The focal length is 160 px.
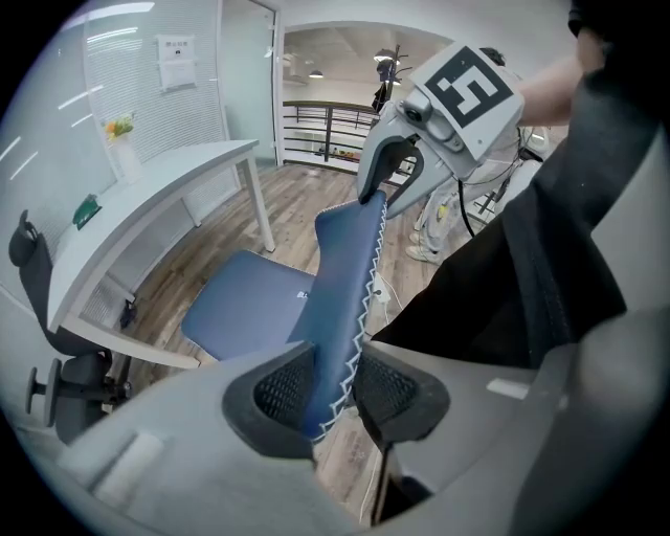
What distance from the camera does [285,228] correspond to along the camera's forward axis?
1.319 meters

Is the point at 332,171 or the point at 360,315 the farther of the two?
the point at 332,171

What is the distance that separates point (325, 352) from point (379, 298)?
932mm

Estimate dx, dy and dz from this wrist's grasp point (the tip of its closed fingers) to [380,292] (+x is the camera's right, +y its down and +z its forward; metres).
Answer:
(0.303, 0.124, 0.868)

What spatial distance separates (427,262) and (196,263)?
1.905 metres

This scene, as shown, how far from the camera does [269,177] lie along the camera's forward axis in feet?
6.339

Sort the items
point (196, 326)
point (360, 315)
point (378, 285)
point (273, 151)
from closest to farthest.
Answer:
point (360, 315) < point (196, 326) < point (378, 285) < point (273, 151)

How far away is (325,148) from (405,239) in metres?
1.911

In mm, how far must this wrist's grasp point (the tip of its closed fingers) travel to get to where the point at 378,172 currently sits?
190

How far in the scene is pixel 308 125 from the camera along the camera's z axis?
194.7cm

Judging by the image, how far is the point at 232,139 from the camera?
132.3cm

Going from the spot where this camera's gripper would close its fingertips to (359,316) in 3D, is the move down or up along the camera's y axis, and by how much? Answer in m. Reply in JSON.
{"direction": "up", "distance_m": 0.021}

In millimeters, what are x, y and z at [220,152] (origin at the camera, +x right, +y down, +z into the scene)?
(-453, -458, 473)

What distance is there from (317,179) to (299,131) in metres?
1.023

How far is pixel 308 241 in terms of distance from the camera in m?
1.249

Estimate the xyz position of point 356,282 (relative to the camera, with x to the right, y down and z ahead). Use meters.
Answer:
(0.017, 0.012, 0.107)

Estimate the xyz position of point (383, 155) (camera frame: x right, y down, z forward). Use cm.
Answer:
(6.2, -13.2, 16.1)

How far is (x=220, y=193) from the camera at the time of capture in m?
1.451

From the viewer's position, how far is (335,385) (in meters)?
0.073

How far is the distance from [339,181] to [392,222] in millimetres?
977

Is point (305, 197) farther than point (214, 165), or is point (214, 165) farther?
point (305, 197)

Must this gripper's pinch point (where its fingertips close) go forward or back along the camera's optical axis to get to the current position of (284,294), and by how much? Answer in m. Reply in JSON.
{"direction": "forward", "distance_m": 0.423}

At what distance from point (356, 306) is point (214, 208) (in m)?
1.976

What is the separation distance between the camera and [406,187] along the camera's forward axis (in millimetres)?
153

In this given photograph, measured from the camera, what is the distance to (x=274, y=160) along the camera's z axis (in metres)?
2.179

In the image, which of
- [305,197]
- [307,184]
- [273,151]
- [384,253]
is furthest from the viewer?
[273,151]

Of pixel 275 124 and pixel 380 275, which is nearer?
pixel 380 275
